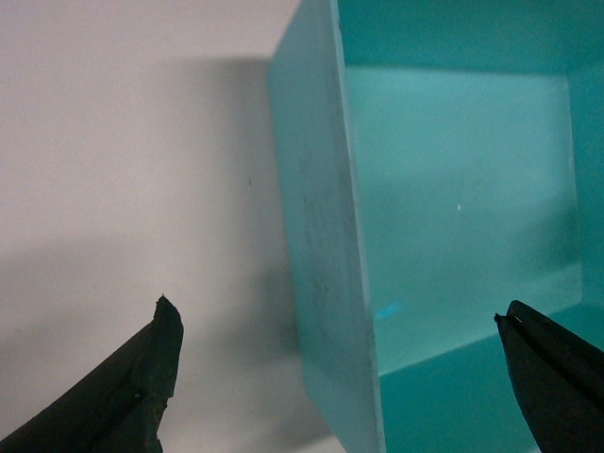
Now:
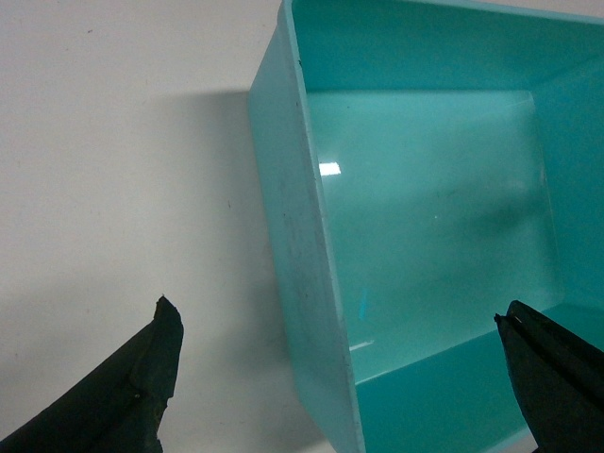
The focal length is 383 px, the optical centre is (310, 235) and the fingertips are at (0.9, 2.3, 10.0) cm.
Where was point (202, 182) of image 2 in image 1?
[214, 156]
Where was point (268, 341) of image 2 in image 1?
[277, 332]
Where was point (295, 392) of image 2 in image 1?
[304, 385]
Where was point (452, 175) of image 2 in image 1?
[480, 163]
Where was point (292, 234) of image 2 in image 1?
[312, 220]
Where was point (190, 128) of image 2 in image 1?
[202, 97]
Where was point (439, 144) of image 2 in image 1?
[468, 130]
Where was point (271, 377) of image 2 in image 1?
[279, 368]
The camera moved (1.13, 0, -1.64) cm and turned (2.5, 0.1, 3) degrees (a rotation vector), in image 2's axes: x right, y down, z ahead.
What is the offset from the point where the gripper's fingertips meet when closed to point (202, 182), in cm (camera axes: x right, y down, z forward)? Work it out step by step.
Same point in image 1: (214, 156)
Lens distortion: small
Corrected for the turn = (214, 156) rotated by (-2.5, -0.1, -3) degrees = (210, 178)
Shift in x = 210 - 202 = 8 px, too small to triangulate
Depth: about 23.3 cm
Right of the camera = (x - centre x) * depth / focal length = (202 - 310) * 23.3 / 383 = -6.6 cm
Down from the camera = (y - centre y) * depth / focal length = (182 - 235) * 23.3 / 383 = -3.2 cm
From the fingertips = (right, down, depth) - fingertips = (-6.6, -3.2, 23.3) - (0.9, 2.3, 10.0) = (-7.5, -5.5, 13.3) cm
Would the fingertips close on that exact spot? no
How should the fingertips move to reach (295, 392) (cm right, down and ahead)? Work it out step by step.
Same point in image 1: (304, 385)
Lens distortion: small
Corrected for the turn = (304, 385) rotated by (-2.5, -0.1, -3) degrees = (312, 405)
Shift in x = 312 - 295 = 17 px
Pixels from centre = 312 - 310 = 2 px
Depth = (focal length * move right - pixels from centre * move ahead) / shift = (383 * 1.13 - 2 * (-1.64)) / 17 = (432.79 - (-3.28)) / 17 = 436.07 / 17 = 25.7 cm
Right of the camera = (x - centre x) * depth / focal length = (295 - 310) * 25.7 / 383 = -1.0 cm
Down from the camera = (y - centre y) * depth / focal length = (392 - 235) * 25.7 / 383 = 10.5 cm
From the fingertips = (right, down, depth) - fingertips = (-1.0, 10.5, 25.7) - (0.9, 2.3, 10.0) = (-1.9, 8.2, 15.7) cm
Would the fingertips close on that exact spot? no
